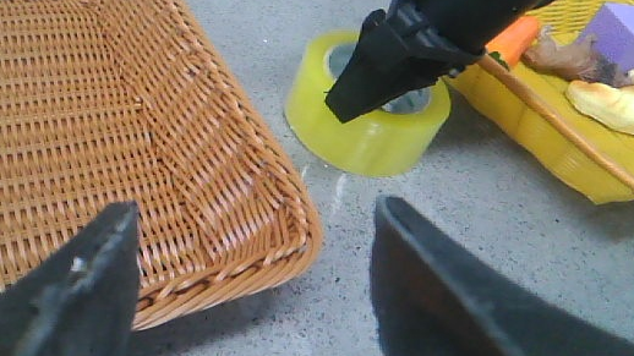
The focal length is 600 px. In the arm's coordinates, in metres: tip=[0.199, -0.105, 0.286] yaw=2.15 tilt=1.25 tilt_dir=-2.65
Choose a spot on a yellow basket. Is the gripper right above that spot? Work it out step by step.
Yellow basket: pixel (600, 160)
Spot straight below the gripper: below the image
Offset right in the image ≈ 0.264 m
Offset up in the image ≈ 0.208 m
Image right, in the arm's axes = (cos(yaw), sin(yaw)) = (cos(2.15), sin(2.15)) = (-0.547, 0.837)
Image up, in the arm's axes = (-sin(yaw), cos(yaw)) = (-0.837, -0.547)
Move = offset right · image right + offset up · image up = 0.264 · (-0.547, 0.837) + 0.208 · (-0.837, -0.547) = (-0.319, 0.107) m
New position = tip + move = (0.199, -0.105) + (-0.319, 0.107) = (-0.120, 0.002) m
Length of the move = √((-0.319)² + 0.107²) = 0.336 m
Lined up (within 0.02 m)? 0.336 ≥ 0.02, so no
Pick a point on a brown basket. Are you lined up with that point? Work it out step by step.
Brown basket: pixel (45, 81)
Spot straight below the gripper: below the image
Offset right in the image ≈ -0.087 m
Offset up in the image ≈ 0.231 m
Image right, in the arm's axes = (cos(yaw), sin(yaw)) = (cos(2.15), sin(2.15)) = (-0.547, 0.837)
Image up, in the arm's axes = (-sin(yaw), cos(yaw)) = (-0.837, -0.547)
Move = offset right · image right + offset up · image up = -0.087 · (-0.547, 0.837) + 0.231 · (-0.837, -0.547) = (-0.146, -0.199) m
New position = tip + move = (0.199, -0.105) + (-0.146, -0.199) = (0.053, -0.304) m
Length of the move = √((-0.146)² + (-0.199)²) = 0.247 m
Lined up (within 0.02 m)? 0.247 ≥ 0.02, so no
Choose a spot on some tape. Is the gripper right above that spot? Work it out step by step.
Tape: pixel (382, 142)
Spot straight below the gripper: below the image
Offset right in the image ≈ 0.127 m
Offset up in the image ≈ 0.210 m
Image right, in the arm's axes = (cos(yaw), sin(yaw)) = (cos(2.15), sin(2.15)) = (-0.547, 0.837)
Image up, in the arm's axes = (-sin(yaw), cos(yaw)) = (-0.837, -0.547)
Move = offset right · image right + offset up · image up = 0.127 · (-0.547, 0.837) + 0.210 · (-0.837, -0.547) = (-0.245, -0.009) m
New position = tip + move = (0.199, -0.105) + (-0.245, -0.009) = (-0.046, -0.114) m
Length of the move = √((-0.245)² + (-0.009)²) = 0.245 m
Lined up (within 0.02 m)? 0.245 ≥ 0.02, so no
